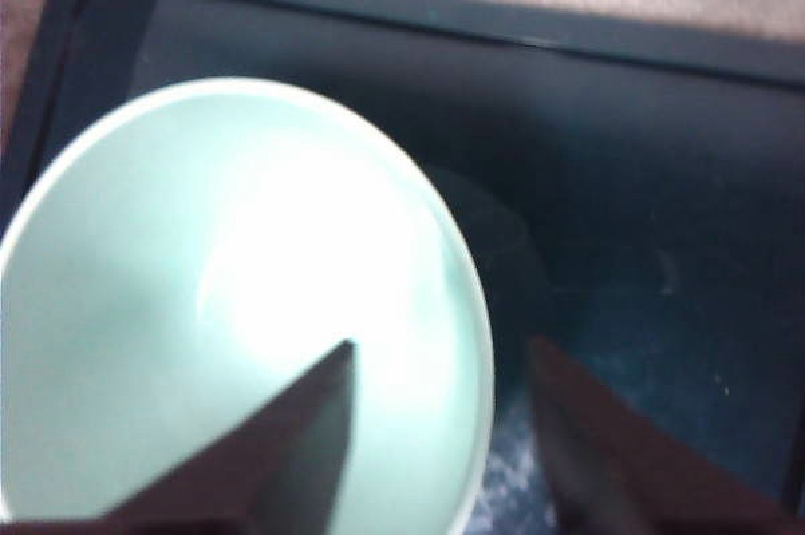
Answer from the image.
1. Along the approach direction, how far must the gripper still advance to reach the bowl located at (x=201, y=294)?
About 5.4 cm
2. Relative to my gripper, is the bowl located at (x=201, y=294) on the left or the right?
Left
